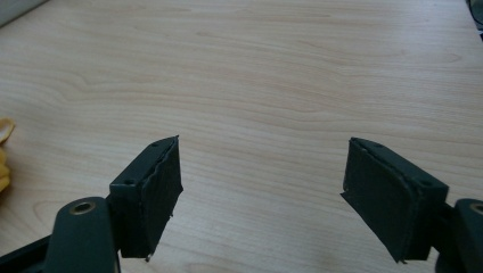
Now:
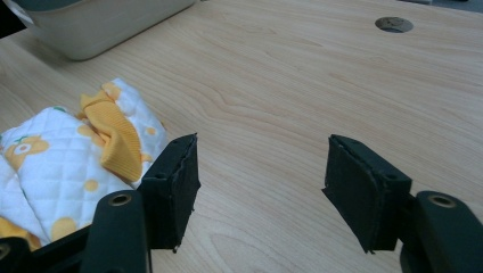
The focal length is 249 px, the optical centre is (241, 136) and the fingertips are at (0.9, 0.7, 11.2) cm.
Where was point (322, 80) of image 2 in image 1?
[190, 40]
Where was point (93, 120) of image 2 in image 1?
out of view
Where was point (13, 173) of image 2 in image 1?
out of view
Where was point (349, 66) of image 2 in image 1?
[216, 23]
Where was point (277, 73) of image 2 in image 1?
[144, 44]
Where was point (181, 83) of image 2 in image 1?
[38, 76]
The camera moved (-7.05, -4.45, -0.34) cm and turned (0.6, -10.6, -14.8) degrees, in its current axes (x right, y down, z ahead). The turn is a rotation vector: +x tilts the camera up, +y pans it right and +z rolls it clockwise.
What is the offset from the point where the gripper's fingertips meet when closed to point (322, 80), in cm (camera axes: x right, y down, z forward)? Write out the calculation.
Match in image 1: (190, 40)
Lens distortion: small
Corrected for the turn = (190, 40) rotated by (-0.6, 10.6, 14.8) degrees = (262, 40)
Disparity in x = 262 − 322 = -60 px
Pixels from centre = 262 − 241 = 21 px
Depth = (focal length × move right − pixels from centre × move ahead) / disparity = (249 × (-7.05) − 21 × (-0.34)) / (-60) = (-1755.45 − (-7.14)) / (-60) = -1748.31 / (-60) = 29.1 cm
Right of the camera ≈ 9.7 cm
Down from the camera ≈ -6.6 cm
From the fingertips = (right, down, depth) − fingertips = (9.7, -6.6, 29.1) − (0.9, 0.7, 11.2) = (8.8, -7.3, 17.9) cm
Between the fingers? no
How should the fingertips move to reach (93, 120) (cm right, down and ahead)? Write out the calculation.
Match in image 1: out of view, so can't triangulate
Estimated depth ≈ 17.1 cm
Right of the camera = (x − centre x) × depth / focal length = (93 − 241) × 17.1 / 249 = -10.2 cm
Down from the camera = (y − centre y) × depth / focal length = (120 − 136) × 17.1 / 249 = -1.1 cm
From the fingertips = (right, down, depth) − fingertips = (-10.2, -1.1, 17.1) − (0.9, 0.7, 11.2) = (-11.1, -1.8, 5.9) cm
Between the fingers? no
